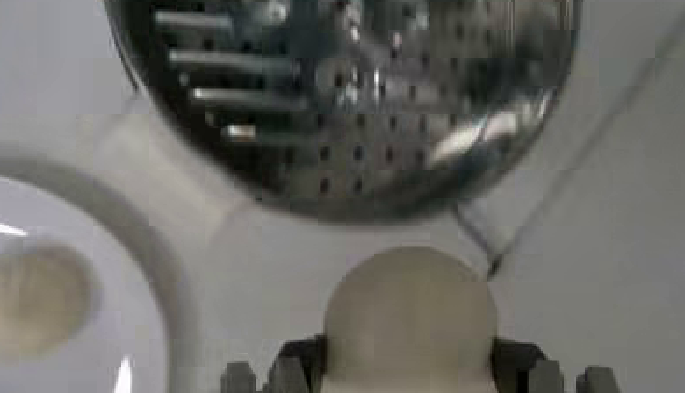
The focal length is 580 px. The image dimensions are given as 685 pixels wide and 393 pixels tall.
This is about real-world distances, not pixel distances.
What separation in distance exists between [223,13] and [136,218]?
0.21 m

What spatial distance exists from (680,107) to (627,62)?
0.10 metres

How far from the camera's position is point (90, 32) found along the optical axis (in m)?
0.49

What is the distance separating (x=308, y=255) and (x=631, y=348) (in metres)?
0.42

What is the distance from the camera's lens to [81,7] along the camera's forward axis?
0.49m

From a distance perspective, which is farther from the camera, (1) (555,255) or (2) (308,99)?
(1) (555,255)

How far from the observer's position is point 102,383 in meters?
0.52

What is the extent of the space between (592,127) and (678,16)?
18.3cm

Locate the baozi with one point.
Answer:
[406,325]

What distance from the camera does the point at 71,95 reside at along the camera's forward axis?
1.620 feet

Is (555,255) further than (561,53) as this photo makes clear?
Yes

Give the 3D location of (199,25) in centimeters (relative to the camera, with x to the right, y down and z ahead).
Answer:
(-9.3, -11.2, 38.7)

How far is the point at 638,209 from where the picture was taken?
67.3cm

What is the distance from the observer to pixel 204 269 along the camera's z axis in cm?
53.6

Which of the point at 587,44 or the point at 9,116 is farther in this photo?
the point at 587,44

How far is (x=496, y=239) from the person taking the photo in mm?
626

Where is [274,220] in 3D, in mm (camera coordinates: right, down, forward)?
(-63, 23, 553)

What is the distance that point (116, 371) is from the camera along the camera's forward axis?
519 mm
